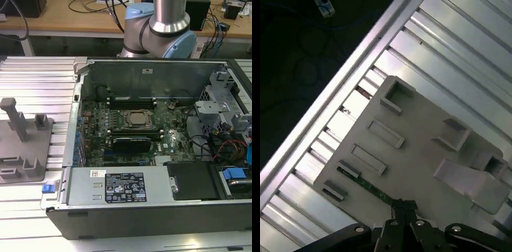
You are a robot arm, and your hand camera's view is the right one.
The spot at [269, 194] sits 12.3 inches from the camera.
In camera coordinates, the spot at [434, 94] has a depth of 12.7 inches.
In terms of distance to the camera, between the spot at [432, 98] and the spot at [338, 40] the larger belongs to the spot at [338, 40].
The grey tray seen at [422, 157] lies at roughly 12.2 inches from the camera.
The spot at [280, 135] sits 44.5 inches from the camera.
